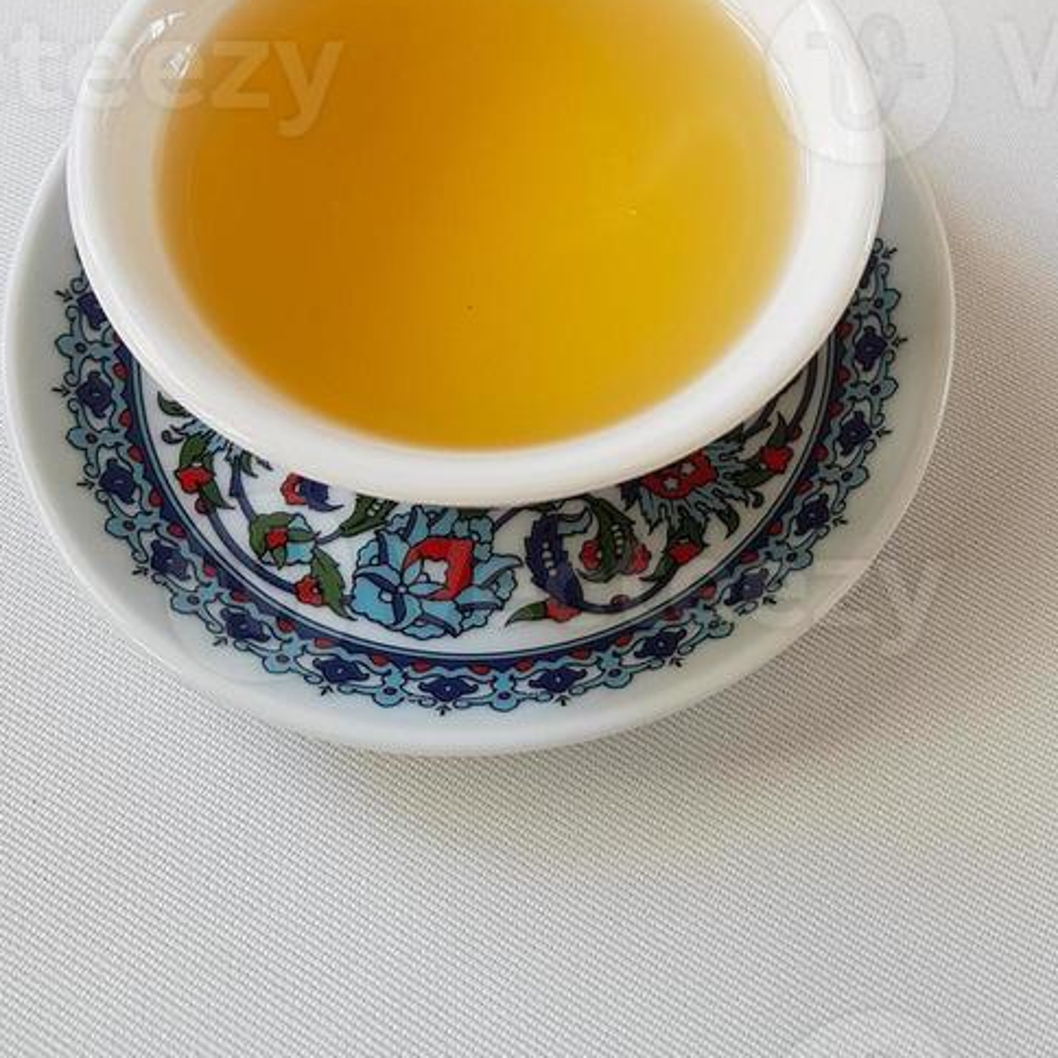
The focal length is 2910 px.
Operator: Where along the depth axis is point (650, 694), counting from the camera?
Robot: 30.3 cm
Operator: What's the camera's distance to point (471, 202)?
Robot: 33.4 cm
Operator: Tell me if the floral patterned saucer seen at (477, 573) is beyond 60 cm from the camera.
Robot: Nope
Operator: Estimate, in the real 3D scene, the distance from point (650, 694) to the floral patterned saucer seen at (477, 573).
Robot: 2.5 cm
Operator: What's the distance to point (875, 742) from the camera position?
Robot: 31.3 cm
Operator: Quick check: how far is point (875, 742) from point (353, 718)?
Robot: 5.6 cm
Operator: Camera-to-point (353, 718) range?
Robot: 29.9 cm
